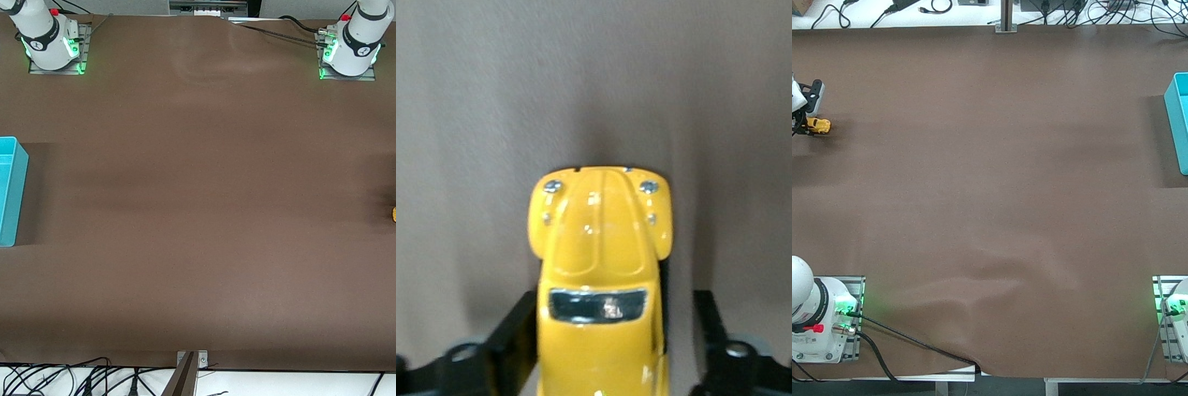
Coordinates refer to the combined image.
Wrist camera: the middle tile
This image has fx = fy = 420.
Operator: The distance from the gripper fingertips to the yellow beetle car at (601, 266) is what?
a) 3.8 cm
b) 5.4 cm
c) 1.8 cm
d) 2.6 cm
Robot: b) 5.4 cm
